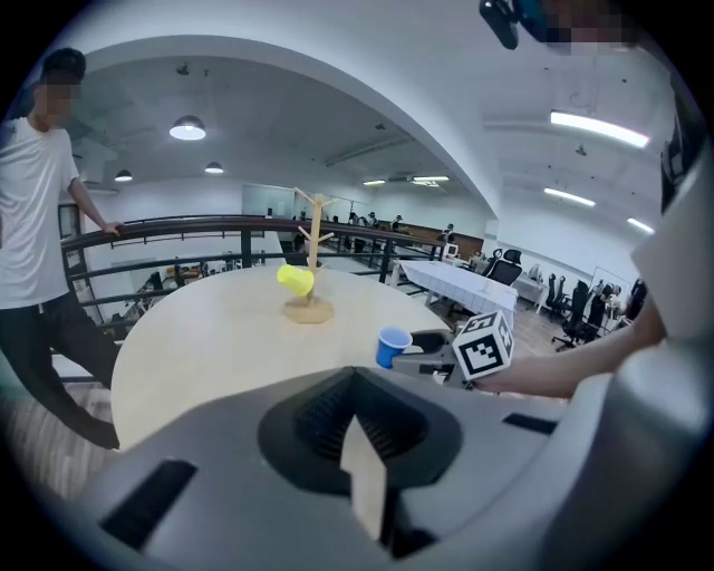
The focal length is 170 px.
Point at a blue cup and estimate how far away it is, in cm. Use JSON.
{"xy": [395, 339], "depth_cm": 34.5}
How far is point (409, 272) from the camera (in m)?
1.31
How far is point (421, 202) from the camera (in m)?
5.38
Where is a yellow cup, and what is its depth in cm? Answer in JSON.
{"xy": [298, 280], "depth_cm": 41.9}
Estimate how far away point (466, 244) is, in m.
4.70
